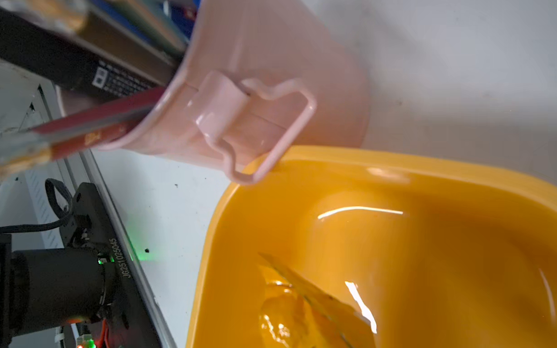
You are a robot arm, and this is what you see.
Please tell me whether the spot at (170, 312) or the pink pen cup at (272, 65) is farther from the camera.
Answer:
The spot at (170, 312)
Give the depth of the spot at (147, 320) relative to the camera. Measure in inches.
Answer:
10.7 in
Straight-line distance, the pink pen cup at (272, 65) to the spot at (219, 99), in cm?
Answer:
2.2 cm
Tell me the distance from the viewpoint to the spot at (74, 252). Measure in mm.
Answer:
297 mm
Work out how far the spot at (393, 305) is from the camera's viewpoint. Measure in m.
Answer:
0.148 m
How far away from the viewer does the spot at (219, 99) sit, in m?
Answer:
0.099 m
